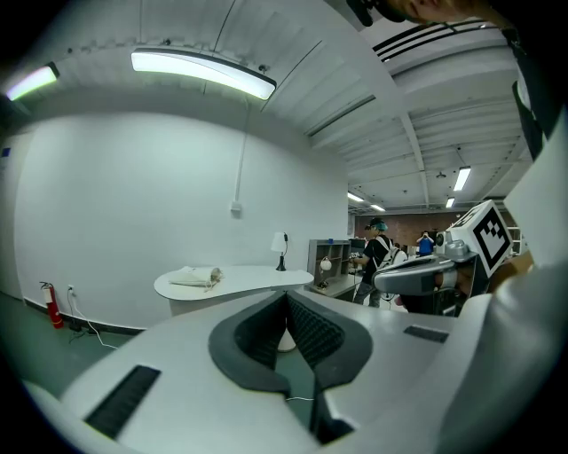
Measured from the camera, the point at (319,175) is 1.85 m away.
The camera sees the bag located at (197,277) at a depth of 0.70 m.
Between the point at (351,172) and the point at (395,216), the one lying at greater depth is the point at (395,216).
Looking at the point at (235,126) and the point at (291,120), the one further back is the point at (291,120).
